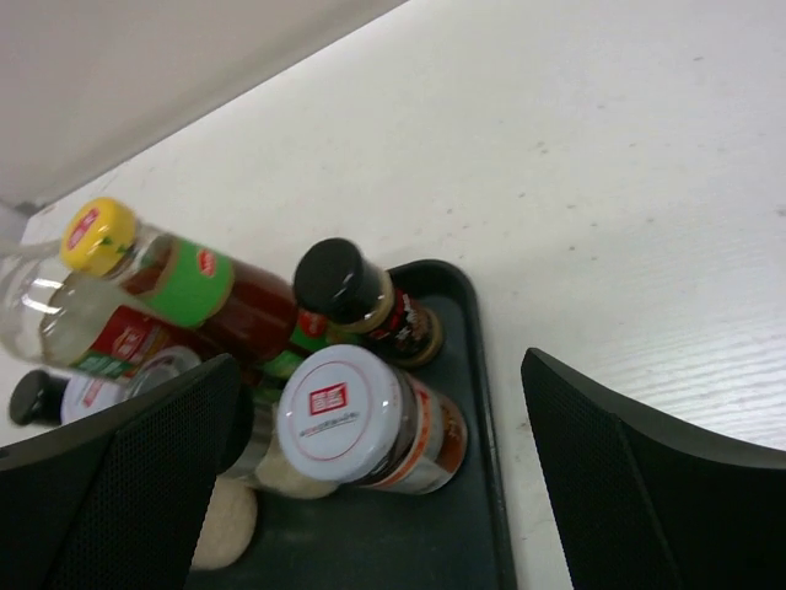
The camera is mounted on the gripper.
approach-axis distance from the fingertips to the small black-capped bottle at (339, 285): 2.8 in
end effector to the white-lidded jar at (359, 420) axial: 0.5 in
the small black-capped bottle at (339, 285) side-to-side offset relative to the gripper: left by 0.8 in
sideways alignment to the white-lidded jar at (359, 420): left by 0.4 in
